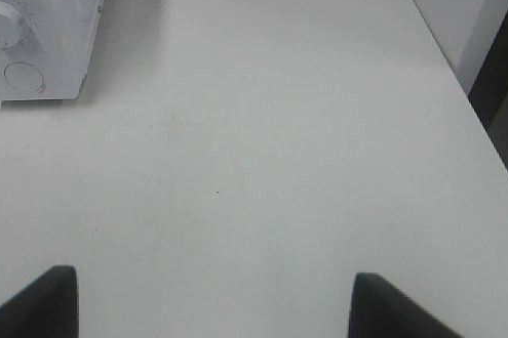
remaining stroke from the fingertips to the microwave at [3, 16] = 34 cm.
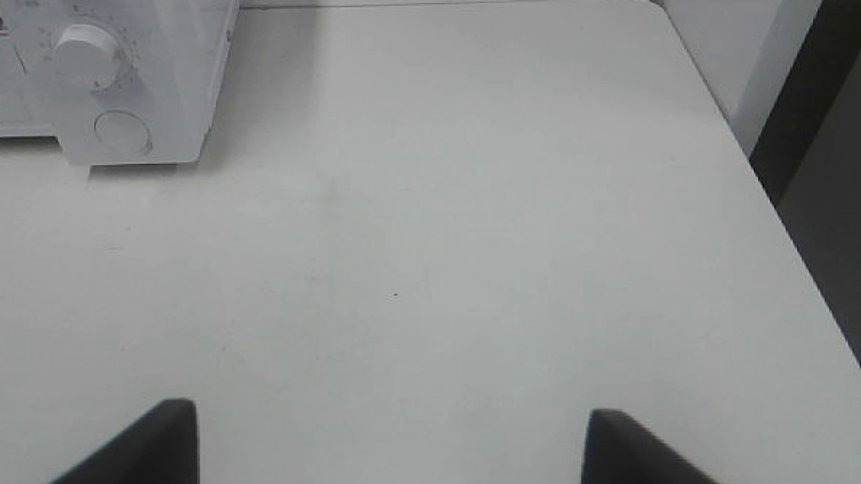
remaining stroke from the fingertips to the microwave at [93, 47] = 34 cm.
